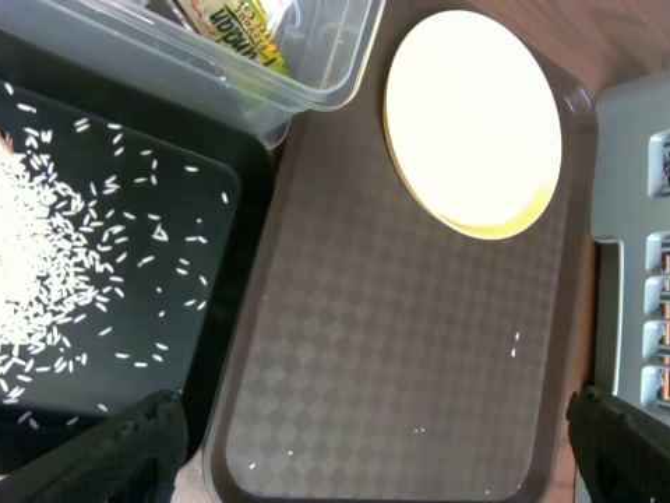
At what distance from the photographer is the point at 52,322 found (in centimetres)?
25.0

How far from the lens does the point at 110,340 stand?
10.26 inches

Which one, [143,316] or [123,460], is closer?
[123,460]

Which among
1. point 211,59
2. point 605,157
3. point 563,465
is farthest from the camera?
point 605,157

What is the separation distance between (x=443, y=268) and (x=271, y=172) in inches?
6.17

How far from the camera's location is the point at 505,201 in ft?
1.244

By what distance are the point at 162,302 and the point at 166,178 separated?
73mm

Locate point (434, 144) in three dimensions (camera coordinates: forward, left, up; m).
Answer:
(0.355, -0.080, 0.085)

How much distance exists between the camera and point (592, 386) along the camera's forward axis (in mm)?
426

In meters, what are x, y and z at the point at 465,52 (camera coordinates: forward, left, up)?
(0.372, -0.110, 0.168)

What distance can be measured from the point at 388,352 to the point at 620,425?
0.264m

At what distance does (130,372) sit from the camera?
264 millimetres

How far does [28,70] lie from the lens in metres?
0.243

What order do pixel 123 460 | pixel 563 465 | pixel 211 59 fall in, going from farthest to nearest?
pixel 563 465 → pixel 211 59 → pixel 123 460

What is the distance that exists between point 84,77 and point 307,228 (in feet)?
0.488

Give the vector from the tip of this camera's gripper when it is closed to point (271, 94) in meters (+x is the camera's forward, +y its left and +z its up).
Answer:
(0.121, 0.037, 0.108)

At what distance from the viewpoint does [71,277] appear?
0.255 metres

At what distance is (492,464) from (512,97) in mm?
318

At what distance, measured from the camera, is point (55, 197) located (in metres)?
0.254

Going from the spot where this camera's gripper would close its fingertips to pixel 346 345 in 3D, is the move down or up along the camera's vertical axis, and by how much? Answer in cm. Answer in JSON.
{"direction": "down", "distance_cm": 3.2}

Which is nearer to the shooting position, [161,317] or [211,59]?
[211,59]

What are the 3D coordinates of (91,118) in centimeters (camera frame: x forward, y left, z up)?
(26.3, 13.4, 7.4)

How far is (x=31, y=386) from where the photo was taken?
245 millimetres

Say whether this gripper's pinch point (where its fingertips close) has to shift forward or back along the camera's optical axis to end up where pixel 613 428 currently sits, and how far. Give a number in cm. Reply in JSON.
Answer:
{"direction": "back", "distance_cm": 2.1}

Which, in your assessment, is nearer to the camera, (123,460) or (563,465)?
(123,460)

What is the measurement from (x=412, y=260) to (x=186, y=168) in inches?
6.74

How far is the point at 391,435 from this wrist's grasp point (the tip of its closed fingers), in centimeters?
25.7
